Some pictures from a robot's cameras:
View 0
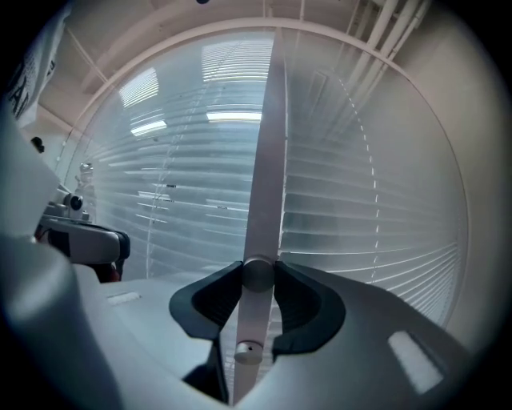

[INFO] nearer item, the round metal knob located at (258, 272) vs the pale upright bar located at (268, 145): the round metal knob
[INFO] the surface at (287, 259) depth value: 13.4cm
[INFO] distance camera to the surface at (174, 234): 14.8cm
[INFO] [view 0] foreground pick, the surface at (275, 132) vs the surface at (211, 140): the surface at (275, 132)
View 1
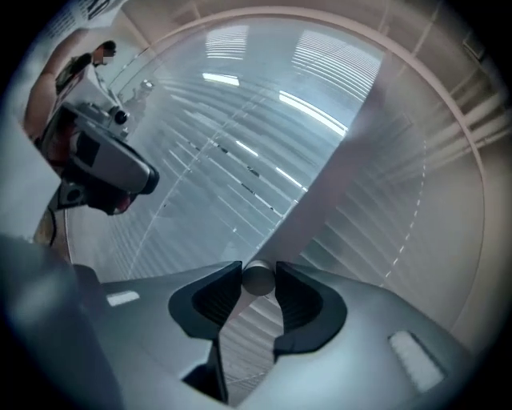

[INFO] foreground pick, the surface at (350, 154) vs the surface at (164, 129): the surface at (350, 154)
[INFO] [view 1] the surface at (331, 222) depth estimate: 13.3cm
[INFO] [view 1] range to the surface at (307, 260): 13.2cm
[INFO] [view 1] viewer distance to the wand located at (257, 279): 10.5cm
